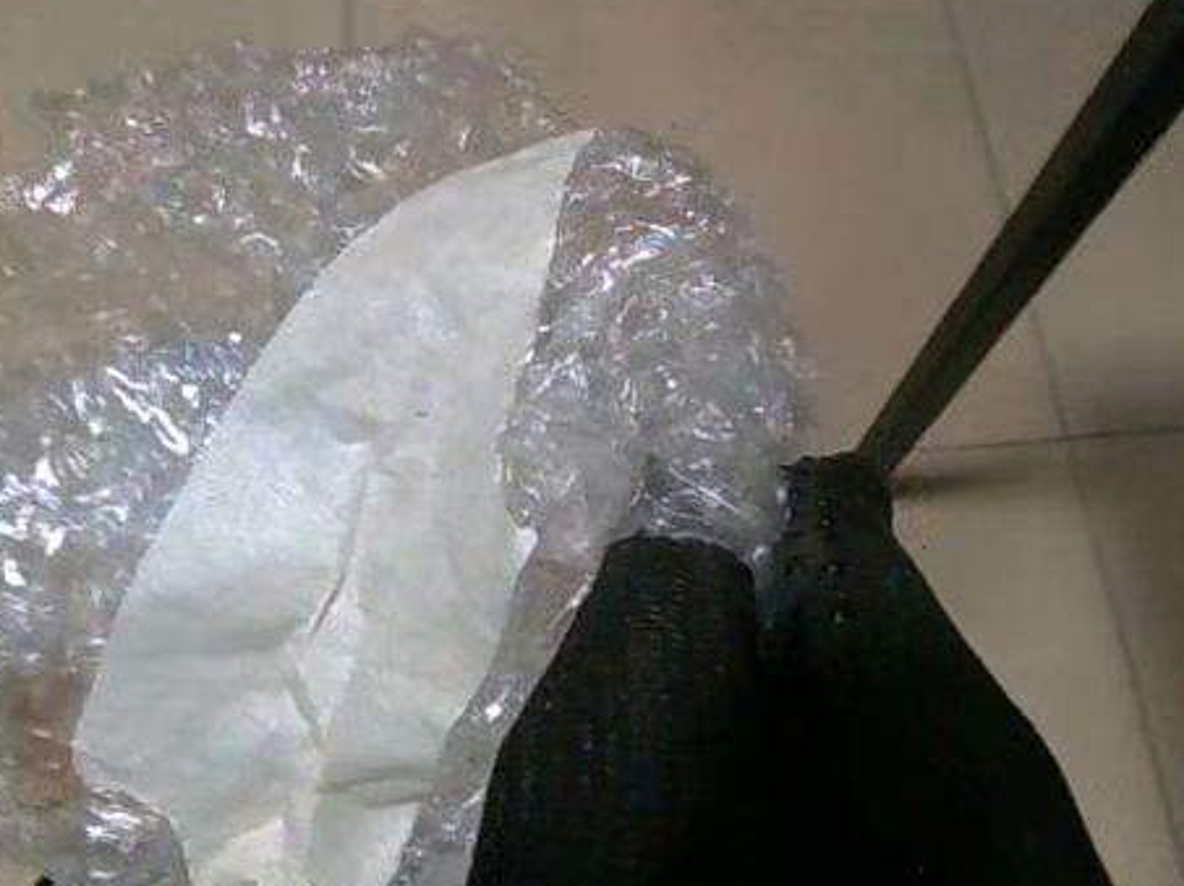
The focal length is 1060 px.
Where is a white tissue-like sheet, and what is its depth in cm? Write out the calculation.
Position in the image: (309, 625)
Edge pixels: (194, 878), (524, 153)
Size in the image = √((524 − 194)² + (878 − 153)²) = 797 px
True size ≈ 9.2 cm
Distance = focal length × true size / size in the image = 1060 × 9.2 / 797 = 12.2 cm
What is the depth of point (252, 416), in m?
0.12
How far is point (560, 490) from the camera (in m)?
0.09
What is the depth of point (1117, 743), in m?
0.71
